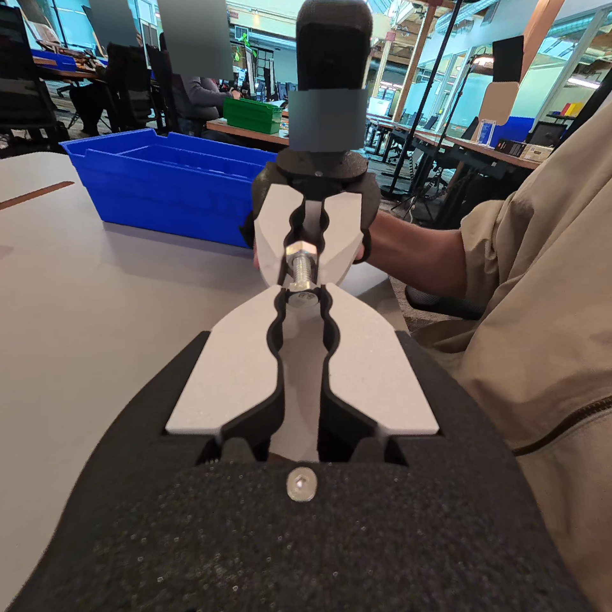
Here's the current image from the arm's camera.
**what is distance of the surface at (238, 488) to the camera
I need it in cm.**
~4.9 centimetres

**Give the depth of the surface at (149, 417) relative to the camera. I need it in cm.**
~6.5 centimetres

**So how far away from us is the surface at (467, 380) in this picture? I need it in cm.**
~27.5 centimetres

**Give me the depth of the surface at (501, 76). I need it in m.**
~1.759 metres

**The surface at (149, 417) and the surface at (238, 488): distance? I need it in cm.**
~3.2 centimetres

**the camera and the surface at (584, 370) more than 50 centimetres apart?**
no

